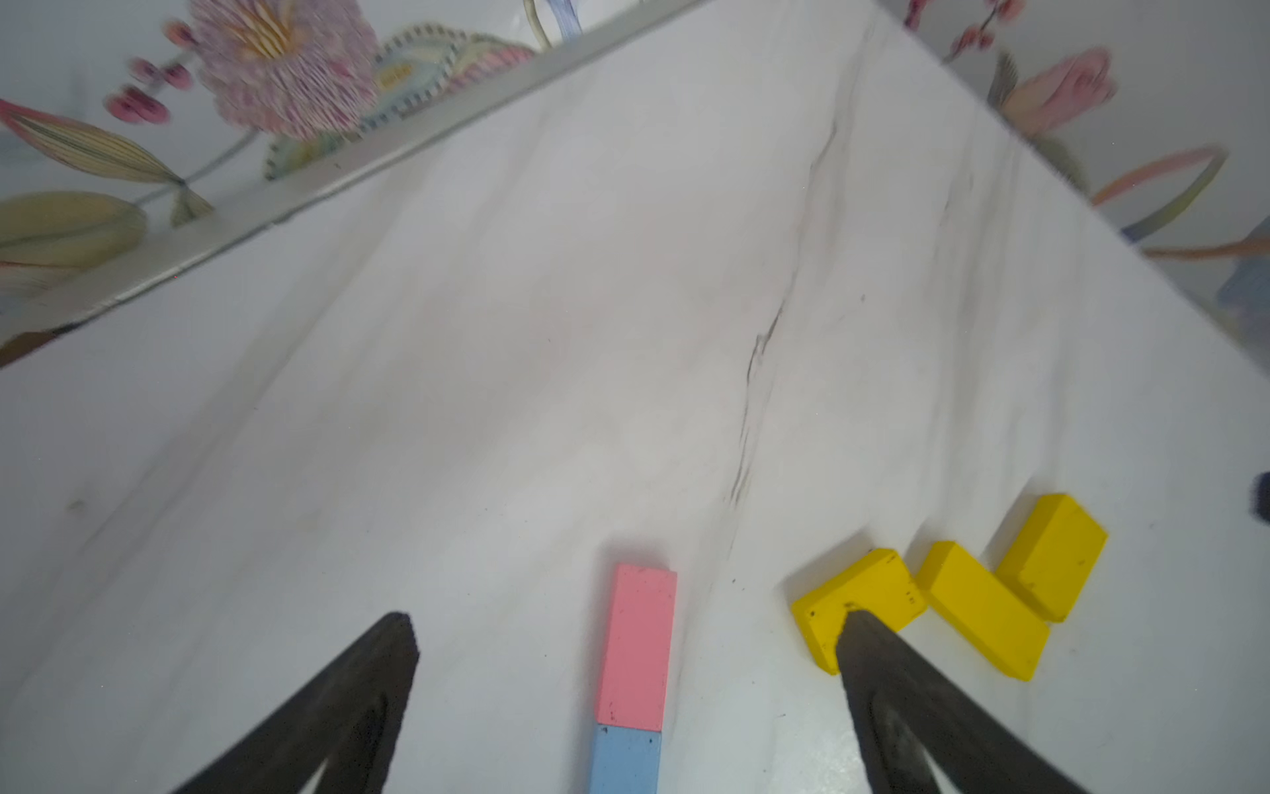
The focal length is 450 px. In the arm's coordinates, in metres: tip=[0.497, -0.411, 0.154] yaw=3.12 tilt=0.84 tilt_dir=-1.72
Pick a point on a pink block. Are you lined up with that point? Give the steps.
Pink block: at (636, 647)
Where the gripper would land, going straight down: (590, 599)
Offset right in the picture: about 0.019 m
Offset up in the picture: about -0.019 m
Picture right, in the arm's axes = (cos(yaw), sin(yaw)) = (cos(3.12), sin(3.12)) = (-1.000, 0.022)
Picture up, in the arm's axes = (-sin(yaw), cos(yaw)) = (-0.022, -1.000)
Move = offset right * picture right + offset up * picture up = 0.019 * (-1.000, 0.022) + (-0.019) * (-0.022, -1.000) = (-0.019, 0.019) m
Goal = tip + move = (0.497, -0.411) + (-0.019, 0.019) = (0.478, -0.392) m
Length of the move = sqrt((-0.019)^2 + 0.019^2) = 0.027 m
Lined up (within 0.02 m)? 0.027 >= 0.02, so no
